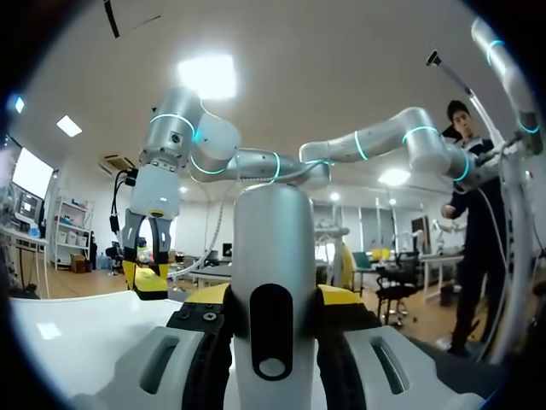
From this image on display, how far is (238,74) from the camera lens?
1496 mm

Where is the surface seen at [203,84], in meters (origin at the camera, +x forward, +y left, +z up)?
(1.479, 0.801, 1.382)

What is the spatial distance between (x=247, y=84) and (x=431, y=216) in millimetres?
5792

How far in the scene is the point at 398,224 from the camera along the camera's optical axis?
14.721 feet

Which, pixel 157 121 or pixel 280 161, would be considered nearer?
pixel 157 121

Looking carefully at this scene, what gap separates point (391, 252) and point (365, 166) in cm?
252.0

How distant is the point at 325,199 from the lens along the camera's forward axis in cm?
480.4

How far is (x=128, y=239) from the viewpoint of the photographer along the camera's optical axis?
0.212m

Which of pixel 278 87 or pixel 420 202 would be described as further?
pixel 420 202

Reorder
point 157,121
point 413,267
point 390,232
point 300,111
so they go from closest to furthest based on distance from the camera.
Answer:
1. point 157,121
2. point 300,111
3. point 413,267
4. point 390,232

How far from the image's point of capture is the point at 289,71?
147.1 cm

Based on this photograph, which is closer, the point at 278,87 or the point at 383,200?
the point at 278,87

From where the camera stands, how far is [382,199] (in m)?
4.662

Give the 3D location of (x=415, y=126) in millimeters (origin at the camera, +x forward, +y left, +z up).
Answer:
(338, -368, 227)

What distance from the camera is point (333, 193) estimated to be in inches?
177.79

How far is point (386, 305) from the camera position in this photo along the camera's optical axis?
2.031 m

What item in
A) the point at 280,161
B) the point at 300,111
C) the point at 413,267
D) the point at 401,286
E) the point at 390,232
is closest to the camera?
the point at 280,161

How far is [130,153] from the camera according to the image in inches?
100.86

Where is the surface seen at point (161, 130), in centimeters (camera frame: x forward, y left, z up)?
(23.8, 19.7, 13.8)

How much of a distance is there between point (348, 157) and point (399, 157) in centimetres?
313.8

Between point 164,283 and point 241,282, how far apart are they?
0.230m

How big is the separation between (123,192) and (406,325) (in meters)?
6.798

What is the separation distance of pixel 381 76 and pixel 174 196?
7.314ft
